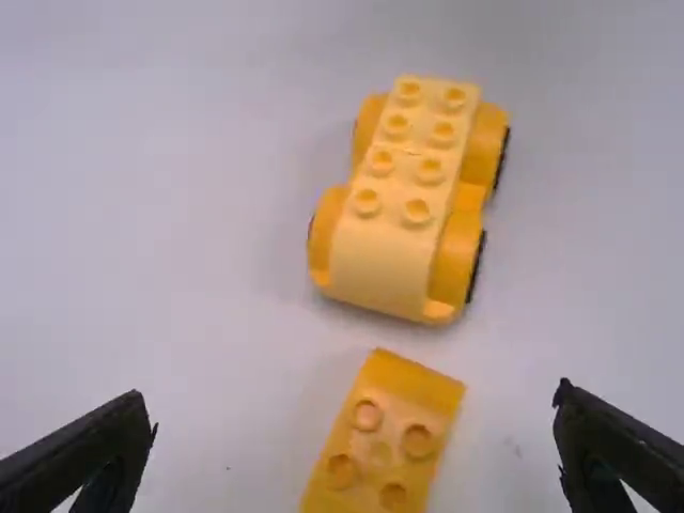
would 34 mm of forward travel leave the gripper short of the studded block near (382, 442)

nope

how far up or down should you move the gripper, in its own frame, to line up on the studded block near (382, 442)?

28 mm down

